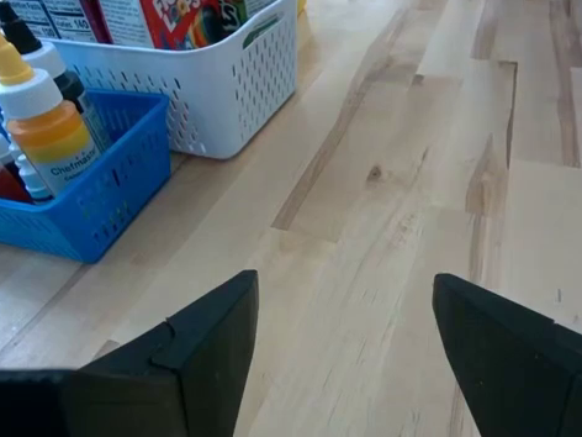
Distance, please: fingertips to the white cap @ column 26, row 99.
It's 18.7 cm.
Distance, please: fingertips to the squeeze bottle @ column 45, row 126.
It's 18.4 cm.
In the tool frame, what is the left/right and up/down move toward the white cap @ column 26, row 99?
Move the gripper 14.9 cm left and 4.4 cm up.
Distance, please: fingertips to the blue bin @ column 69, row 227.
It's 16.7 cm.
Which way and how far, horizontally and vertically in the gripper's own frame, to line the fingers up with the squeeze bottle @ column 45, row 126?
You'd move 14.6 cm left and 3.1 cm up.
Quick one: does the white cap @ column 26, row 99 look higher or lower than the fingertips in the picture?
In the picture, the white cap @ column 26, row 99 appears higher than the fingertips.
